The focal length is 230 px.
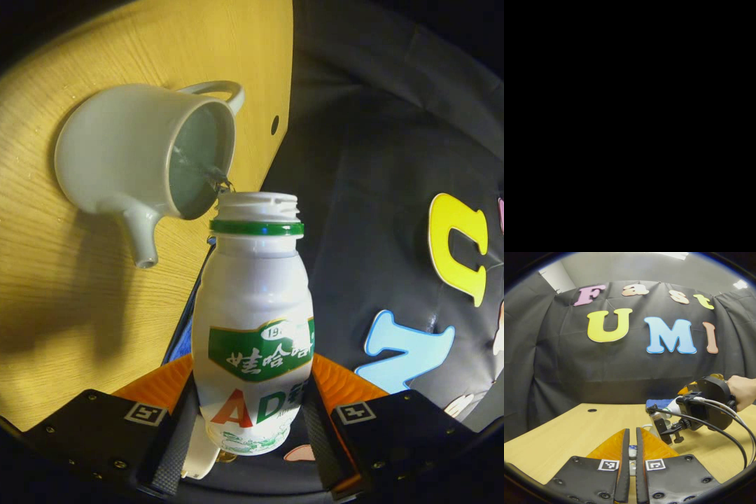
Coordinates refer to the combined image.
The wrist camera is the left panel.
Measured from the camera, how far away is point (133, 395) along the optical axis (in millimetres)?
73

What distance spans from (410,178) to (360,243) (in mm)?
276

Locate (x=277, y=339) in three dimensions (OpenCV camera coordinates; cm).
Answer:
(1.0, 3.8, 7.9)

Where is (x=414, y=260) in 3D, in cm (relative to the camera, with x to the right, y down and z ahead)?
(36.4, 1.9, 40.4)

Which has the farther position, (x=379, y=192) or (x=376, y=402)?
(x=379, y=192)

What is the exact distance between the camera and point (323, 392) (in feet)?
0.274

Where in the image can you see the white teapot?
(129, 153)

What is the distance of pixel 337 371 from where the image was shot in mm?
102

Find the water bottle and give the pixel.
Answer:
(253,329)

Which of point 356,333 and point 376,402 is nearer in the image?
point 376,402

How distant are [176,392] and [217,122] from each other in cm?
15.7

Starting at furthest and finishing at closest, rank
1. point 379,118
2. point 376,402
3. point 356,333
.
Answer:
point 379,118 > point 356,333 > point 376,402

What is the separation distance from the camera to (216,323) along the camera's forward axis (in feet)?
0.263

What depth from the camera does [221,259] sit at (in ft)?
0.280

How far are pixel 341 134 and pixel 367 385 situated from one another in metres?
0.625

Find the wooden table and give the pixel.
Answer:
[10, 281]

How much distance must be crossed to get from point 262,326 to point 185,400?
0.059m

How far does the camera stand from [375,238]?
0.430m

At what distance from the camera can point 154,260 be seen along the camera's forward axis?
0.087 m

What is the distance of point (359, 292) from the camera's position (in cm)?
40.8
